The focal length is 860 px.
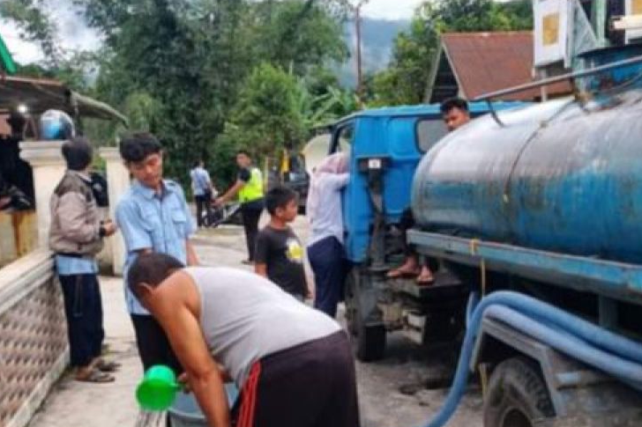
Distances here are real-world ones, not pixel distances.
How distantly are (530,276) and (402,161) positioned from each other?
3266 mm

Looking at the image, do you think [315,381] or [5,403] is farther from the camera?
[5,403]

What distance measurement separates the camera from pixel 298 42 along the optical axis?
113 feet

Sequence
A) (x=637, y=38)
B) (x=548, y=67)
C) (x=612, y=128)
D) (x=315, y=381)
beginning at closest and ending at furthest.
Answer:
(x=315, y=381) < (x=612, y=128) < (x=637, y=38) < (x=548, y=67)

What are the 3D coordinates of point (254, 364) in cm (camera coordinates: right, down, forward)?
(-23, 53, 300)

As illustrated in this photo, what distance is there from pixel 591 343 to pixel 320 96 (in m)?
31.6

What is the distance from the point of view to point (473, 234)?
5.19 metres

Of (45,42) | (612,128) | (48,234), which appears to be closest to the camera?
(612,128)

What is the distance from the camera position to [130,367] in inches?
278

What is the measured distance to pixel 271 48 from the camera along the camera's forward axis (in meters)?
33.5

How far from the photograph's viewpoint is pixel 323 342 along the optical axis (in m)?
3.07

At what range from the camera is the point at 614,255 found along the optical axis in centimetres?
346

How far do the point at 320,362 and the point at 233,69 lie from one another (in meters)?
29.8

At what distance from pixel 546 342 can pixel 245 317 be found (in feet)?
4.37

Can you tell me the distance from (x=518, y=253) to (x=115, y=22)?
103ft

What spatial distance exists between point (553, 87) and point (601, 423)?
11097mm

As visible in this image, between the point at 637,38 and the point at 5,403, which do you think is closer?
the point at 5,403

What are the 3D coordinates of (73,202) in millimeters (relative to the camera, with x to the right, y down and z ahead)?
(-1753, -71, 6249)

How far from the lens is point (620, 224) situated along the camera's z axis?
11.0 feet

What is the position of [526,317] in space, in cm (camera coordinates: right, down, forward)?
(93, 47, 383)

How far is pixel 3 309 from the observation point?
527 cm

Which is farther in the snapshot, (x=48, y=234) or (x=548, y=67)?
(x=548, y=67)

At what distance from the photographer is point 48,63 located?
41.3 meters
